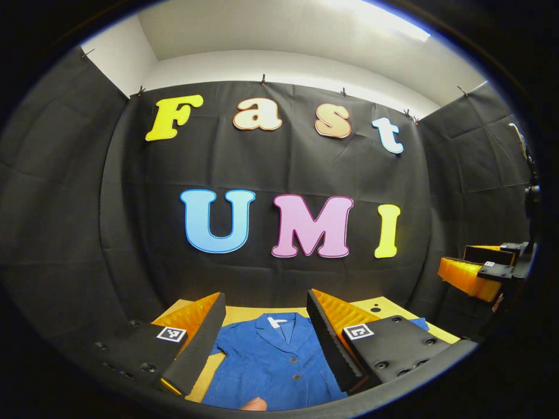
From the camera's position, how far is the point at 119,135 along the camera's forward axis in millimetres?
655

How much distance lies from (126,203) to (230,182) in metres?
0.57

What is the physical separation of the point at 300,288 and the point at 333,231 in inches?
13.85

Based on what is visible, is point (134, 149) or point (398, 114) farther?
point (398, 114)

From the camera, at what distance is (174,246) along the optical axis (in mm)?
756

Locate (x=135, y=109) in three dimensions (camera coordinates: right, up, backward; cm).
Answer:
(-83.4, 70.0, -70.4)

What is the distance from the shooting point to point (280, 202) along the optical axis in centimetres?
80.0

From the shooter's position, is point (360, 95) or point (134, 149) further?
point (360, 95)

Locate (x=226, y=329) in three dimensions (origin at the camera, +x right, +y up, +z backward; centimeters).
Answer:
(-19.3, -52.2, -55.4)

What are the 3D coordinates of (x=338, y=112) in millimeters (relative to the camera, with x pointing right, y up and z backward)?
(338, 606, -865)

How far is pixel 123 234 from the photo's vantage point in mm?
692

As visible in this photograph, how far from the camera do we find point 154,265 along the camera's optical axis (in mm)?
747

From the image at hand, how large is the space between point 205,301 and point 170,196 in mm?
787

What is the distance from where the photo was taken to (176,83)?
0.77 meters

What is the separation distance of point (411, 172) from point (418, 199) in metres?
0.18

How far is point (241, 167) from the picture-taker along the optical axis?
0.80 m

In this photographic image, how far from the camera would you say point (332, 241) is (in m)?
0.81

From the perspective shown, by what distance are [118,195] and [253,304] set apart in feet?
3.06

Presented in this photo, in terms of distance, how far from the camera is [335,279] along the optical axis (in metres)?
0.83

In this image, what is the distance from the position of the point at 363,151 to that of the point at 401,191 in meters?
0.32
